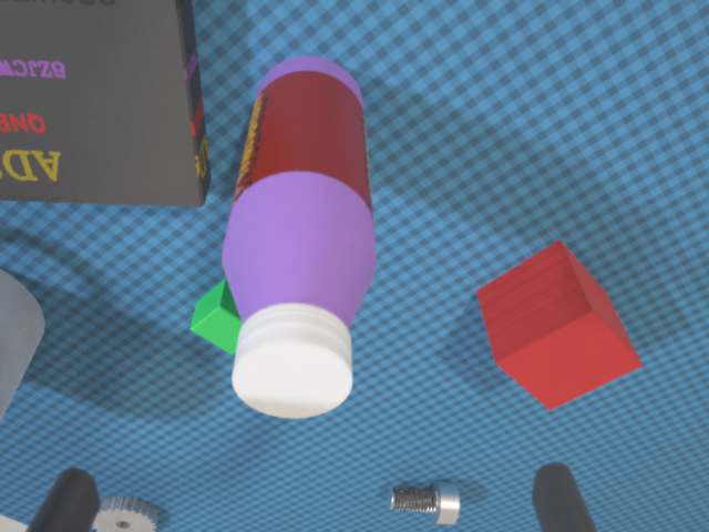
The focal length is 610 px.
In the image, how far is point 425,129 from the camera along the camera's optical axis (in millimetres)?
276

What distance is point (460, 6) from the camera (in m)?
0.241

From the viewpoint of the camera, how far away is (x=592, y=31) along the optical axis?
0.249m

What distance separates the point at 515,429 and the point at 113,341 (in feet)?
0.899

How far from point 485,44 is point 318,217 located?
0.129 metres

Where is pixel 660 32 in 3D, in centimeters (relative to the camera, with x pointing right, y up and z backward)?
(12.6, 9.6, -25.0)

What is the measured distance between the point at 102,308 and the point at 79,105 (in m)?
0.139

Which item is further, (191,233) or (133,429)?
(133,429)

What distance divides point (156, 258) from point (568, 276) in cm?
21.1

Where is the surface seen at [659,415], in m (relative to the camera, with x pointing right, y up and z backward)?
(0.212, -0.103, -0.423)

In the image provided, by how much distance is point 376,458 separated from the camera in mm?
448

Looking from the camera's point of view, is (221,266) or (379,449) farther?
(379,449)

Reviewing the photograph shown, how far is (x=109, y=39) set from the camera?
22.3 centimetres

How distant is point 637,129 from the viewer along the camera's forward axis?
10.97 inches

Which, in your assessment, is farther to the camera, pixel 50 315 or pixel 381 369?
pixel 381 369

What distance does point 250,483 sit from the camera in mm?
466

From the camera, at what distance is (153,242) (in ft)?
1.027
